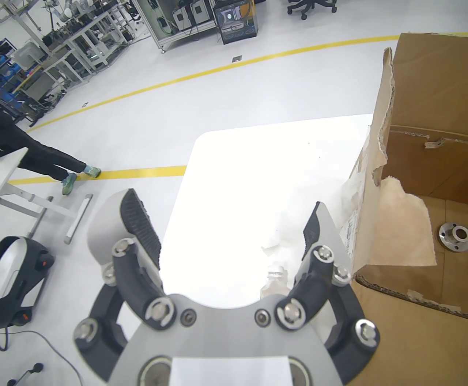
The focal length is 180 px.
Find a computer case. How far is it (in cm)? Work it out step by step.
Location: (234, 16)
Edge pixels: (217, 25), (256, 15)
Size in pixels = sqrt((256 - 217)**2 + (25 - 15)**2) = 40 px
Physical size ~ 50.0 cm
Depth = focal length * physical size / size in pixels = 180 * 50.0 / 40 = 225.0 cm
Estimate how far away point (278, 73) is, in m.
1.669
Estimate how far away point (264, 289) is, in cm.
31.4
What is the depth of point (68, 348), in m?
0.975
